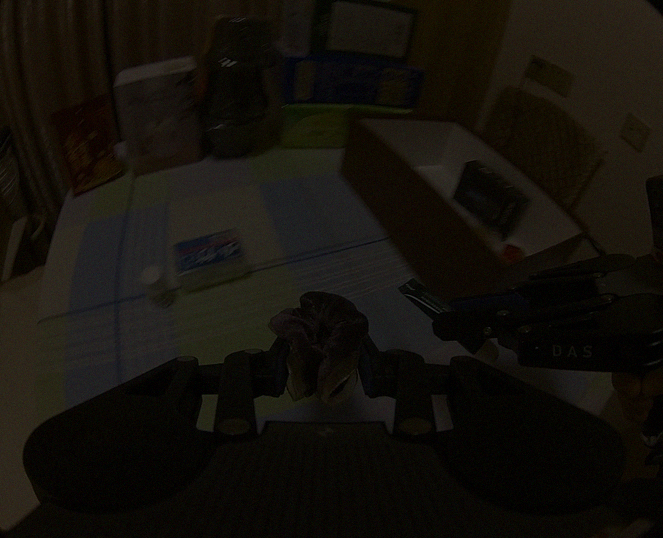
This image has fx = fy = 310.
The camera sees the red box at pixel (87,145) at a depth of 0.368 metres.
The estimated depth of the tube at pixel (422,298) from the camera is 0.199 metres.
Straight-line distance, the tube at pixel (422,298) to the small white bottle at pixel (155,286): 0.259 metres.
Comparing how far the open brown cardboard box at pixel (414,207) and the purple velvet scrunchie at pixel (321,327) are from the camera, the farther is the open brown cardboard box.
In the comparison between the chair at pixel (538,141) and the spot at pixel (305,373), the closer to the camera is the spot at pixel (305,373).
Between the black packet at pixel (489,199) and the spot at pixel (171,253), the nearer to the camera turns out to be the spot at pixel (171,253).
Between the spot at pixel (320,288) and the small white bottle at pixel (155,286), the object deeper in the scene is the spot at pixel (320,288).
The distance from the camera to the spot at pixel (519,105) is 0.762 metres.
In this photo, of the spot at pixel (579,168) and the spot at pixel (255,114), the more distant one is the spot at pixel (579,168).
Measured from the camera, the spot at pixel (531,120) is 0.743 metres away.
